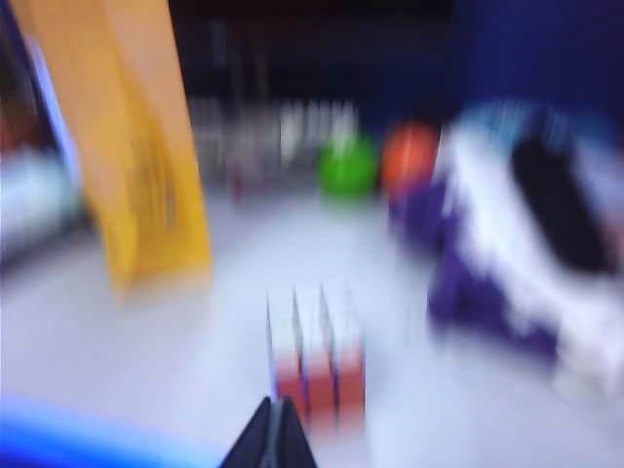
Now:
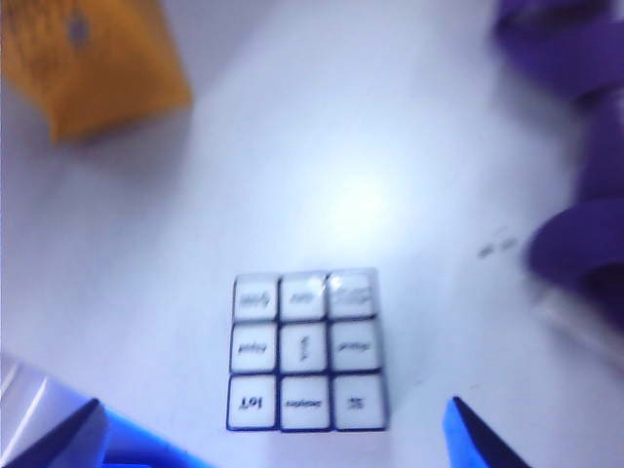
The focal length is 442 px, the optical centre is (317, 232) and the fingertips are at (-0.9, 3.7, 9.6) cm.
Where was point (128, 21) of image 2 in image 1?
[192, 216]
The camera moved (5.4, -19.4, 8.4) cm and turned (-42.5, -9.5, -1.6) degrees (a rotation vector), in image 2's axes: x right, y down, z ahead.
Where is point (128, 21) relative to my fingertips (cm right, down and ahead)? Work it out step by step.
Match in image 1: (192, 216)
Lens distortion: small
With the camera's turn undone = (192, 216) rotated by (42.5, 9.5, 1.6) degrees = (245, -198)
Parallax in y = -198 − 21 = -219 px
Pixels from centre = -198 − 232 = -430 px
Depth = (focal length × move down − pixels from centre × move ahead) / parallax = (442 × (-19.4) − (-430) × 8.4) / (-219) = (-8574.8 − (-3612)) / (-219) = -4962.8 / (-219) = 22.7 cm
Right of the camera = (x − centre x) × depth / focal length = (128 − 317) × 22.7 / 442 = -9.7 cm
Down from the camera = (y − centre y) × depth / focal length = (21 − 232) × 22.7 / 442 = -10.8 cm
Offset = (right, down, depth) − fingertips = (-9.7, -10.8, 22.7) − (-0.9, 3.7, 9.6) = (-8.8, -14.5, 13.1) cm
Between the fingers? no
